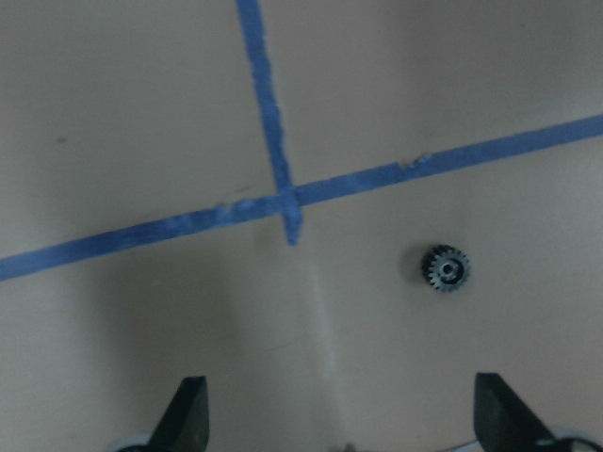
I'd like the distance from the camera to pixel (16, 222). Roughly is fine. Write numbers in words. Seven inches
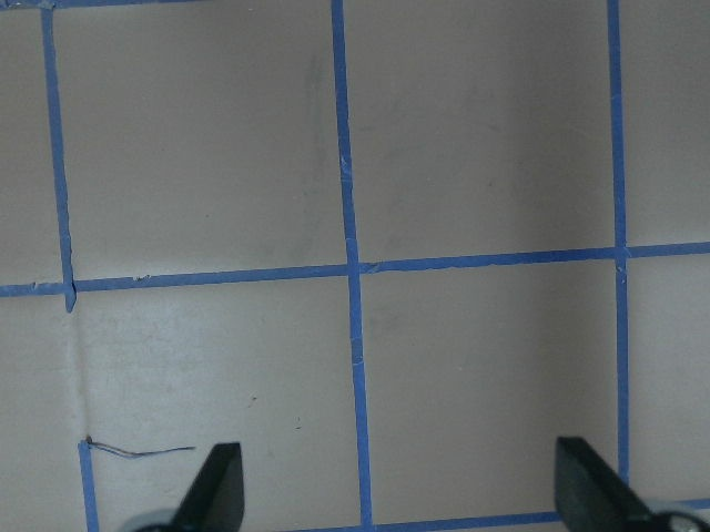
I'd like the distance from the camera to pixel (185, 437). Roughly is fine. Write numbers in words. Eighteen inches
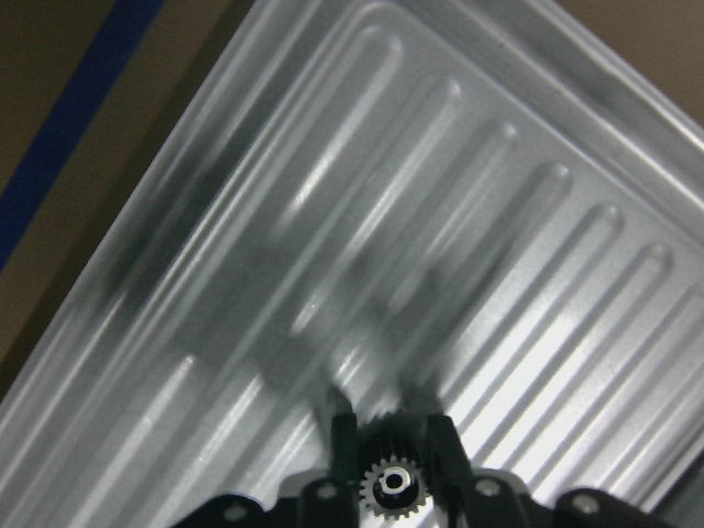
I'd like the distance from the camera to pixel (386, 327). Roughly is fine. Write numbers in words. Six inches
